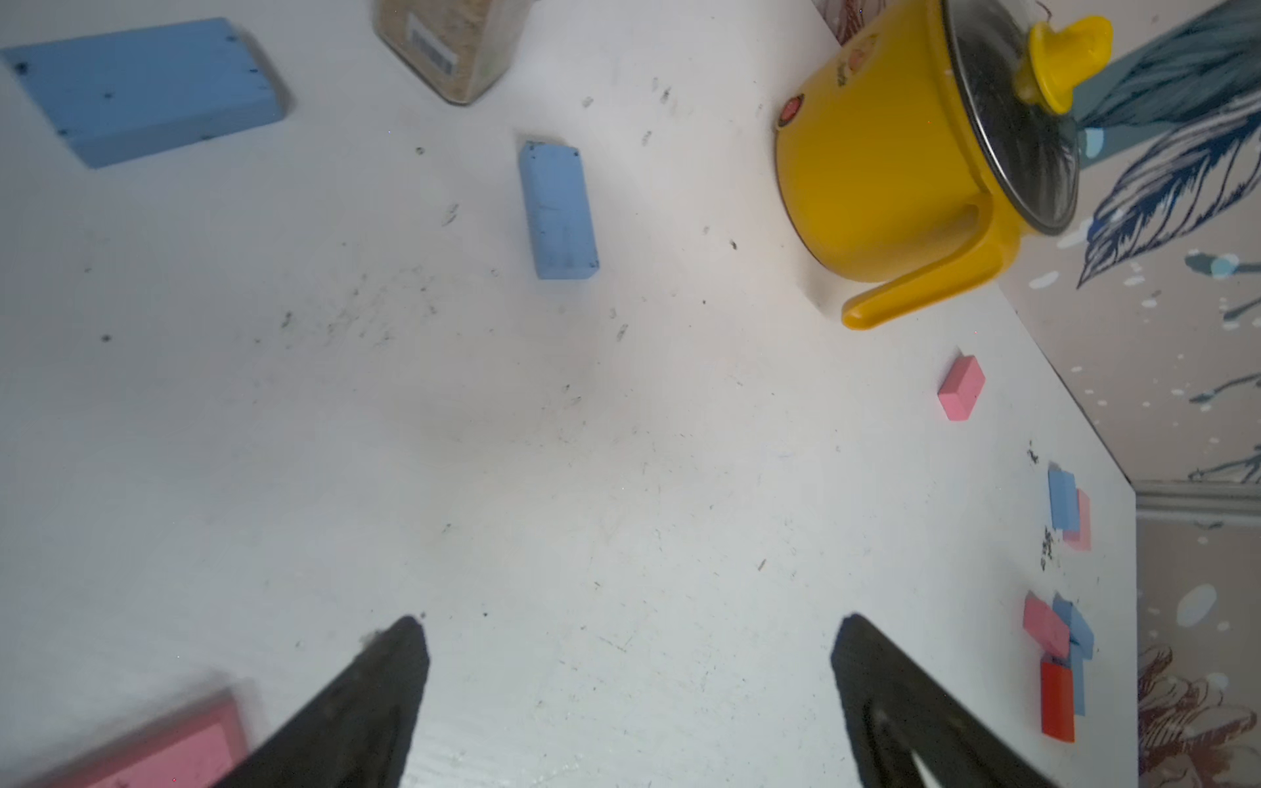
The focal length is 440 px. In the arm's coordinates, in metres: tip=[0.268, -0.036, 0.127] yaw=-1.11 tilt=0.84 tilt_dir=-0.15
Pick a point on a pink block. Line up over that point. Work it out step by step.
Pink block: at (163, 749)
Where the gripper would land: (484, 554)
Offset right in the image: about -0.092 m
Offset up in the image: about -0.041 m
Image right, in the arm's axes = (cos(yaw), sin(yaw)) = (cos(-1.11), sin(-1.11)) = (0.445, -0.896)
Image up, in the arm's axes = (-sin(yaw), cos(yaw)) = (0.896, 0.445)
Move = offset right * image right + offset up * image up = -0.092 * (0.445, -0.896) + (-0.041) * (0.896, 0.445) = (-0.078, 0.064) m
Target = tip + move = (0.268, -0.036) + (-0.078, 0.064) = (0.190, 0.028) m
Length of the move = sqrt((-0.078)^2 + 0.064^2) = 0.101 m
Lined up before the move (within 0.02 m)? 0.101 >= 0.02, so no
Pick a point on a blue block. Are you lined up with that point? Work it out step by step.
Blue block: at (560, 209)
Where the gripper would land: (484, 554)
Offset right in the image: about 0.023 m
Offset up in the image: about 0.150 m
Image right, in the arm's axes = (cos(yaw), sin(yaw)) = (cos(-1.11), sin(-1.11)) = (0.445, -0.896)
Image up, in the arm's axes = (-sin(yaw), cos(yaw)) = (0.896, 0.445)
Move = offset right * image right + offset up * image up = 0.023 * (0.445, -0.896) + 0.150 * (0.896, 0.445) = (0.145, 0.046) m
Target = tip + move = (0.268, -0.036) + (0.145, 0.046) = (0.413, 0.010) m
Length of the move = sqrt(0.145^2 + 0.046^2) = 0.152 m
Lined up (within 0.02 m)? 0.152 >= 0.02, so no
